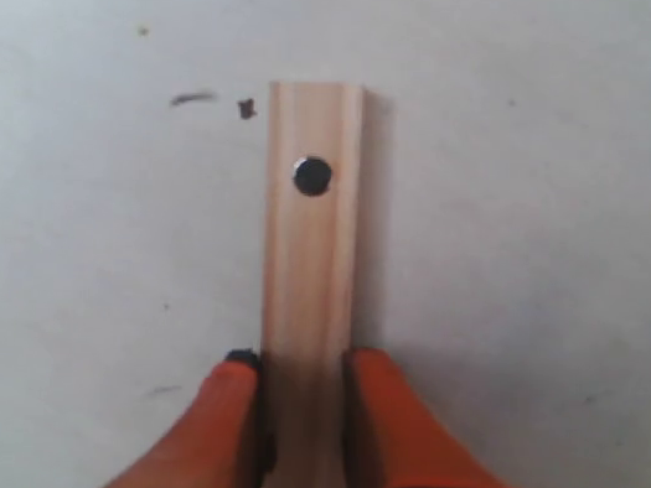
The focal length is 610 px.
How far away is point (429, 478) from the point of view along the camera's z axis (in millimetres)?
73

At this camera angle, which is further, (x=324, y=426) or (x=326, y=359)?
(x=326, y=359)

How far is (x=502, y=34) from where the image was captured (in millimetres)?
114

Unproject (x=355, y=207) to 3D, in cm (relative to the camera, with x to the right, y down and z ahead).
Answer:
(0.5, -0.7, 11.2)

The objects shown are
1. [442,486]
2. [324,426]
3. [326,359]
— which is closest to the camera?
[442,486]

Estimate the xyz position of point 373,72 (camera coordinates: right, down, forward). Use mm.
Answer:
(9, -33, 116)

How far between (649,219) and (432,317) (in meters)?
0.04

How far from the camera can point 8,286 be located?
127mm

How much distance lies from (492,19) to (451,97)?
0.02 metres

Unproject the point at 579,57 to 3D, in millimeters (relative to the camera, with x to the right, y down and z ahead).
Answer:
(47, -35, 115)

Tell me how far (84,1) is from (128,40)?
0.035 ft

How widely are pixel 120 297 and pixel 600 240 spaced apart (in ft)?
0.32

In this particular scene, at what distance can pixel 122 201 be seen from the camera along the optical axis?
12.2 centimetres

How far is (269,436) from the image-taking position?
0.08 m

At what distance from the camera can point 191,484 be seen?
71mm

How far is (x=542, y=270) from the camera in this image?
12.2cm

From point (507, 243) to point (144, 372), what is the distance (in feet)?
0.26

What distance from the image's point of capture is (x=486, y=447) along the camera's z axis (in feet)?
0.42

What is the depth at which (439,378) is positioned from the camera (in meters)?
0.13

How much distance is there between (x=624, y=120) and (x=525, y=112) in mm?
18

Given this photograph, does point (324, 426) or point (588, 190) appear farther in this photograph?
point (588, 190)

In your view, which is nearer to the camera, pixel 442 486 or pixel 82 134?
pixel 442 486

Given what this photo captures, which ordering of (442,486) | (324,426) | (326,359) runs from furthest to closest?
(326,359), (324,426), (442,486)
